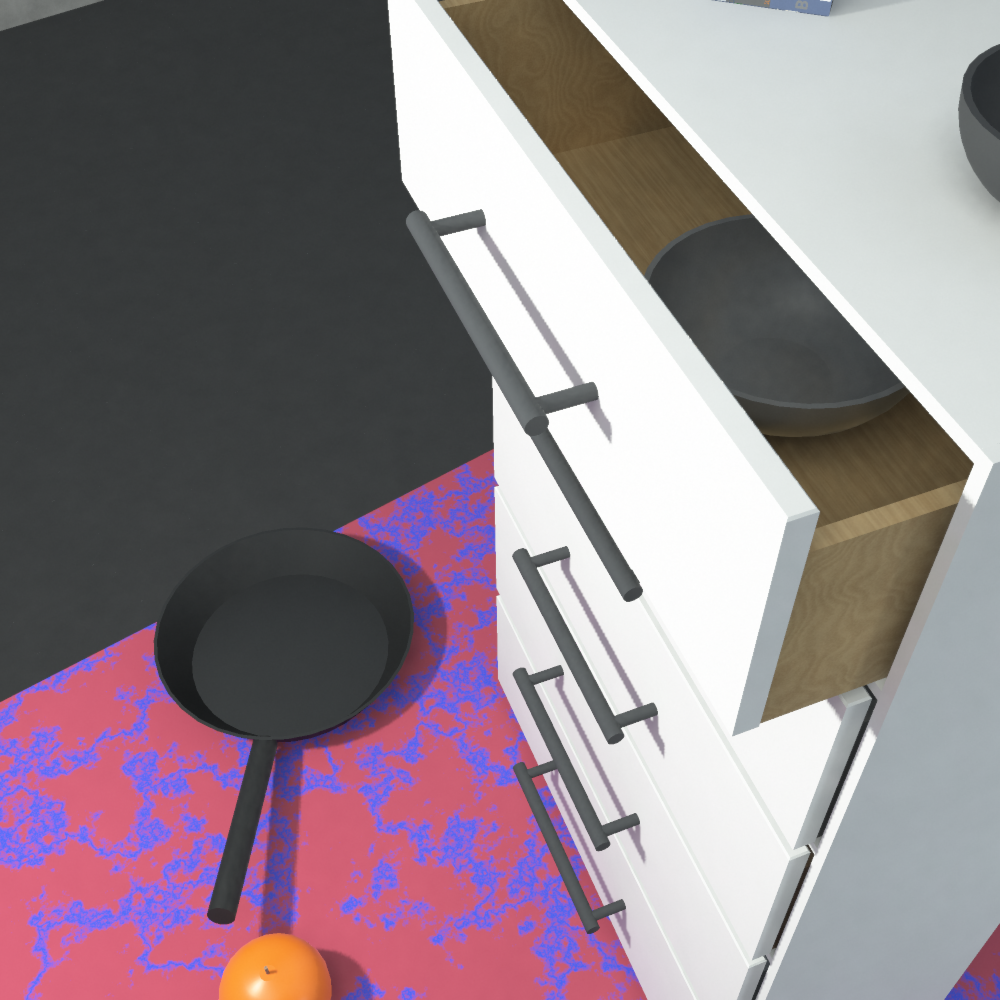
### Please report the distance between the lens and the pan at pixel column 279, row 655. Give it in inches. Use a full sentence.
The image puts the pan at pixel column 279, row 655 at a depth of 46.4 in.

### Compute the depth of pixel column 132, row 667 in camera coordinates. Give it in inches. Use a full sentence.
Pixel column 132, row 667 sits 46.3 in from the camera.

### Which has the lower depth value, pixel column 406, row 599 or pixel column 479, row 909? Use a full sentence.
Of pixel column 406, row 599 and pixel column 479, row 909, the one in front from the camera's view is pixel column 479, row 909.

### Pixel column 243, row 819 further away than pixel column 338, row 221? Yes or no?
no

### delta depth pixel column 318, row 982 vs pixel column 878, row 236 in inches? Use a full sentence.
Relative to the camera, pixel column 318, row 982 is deeper than pixel column 878, row 236 by 18.0 in.

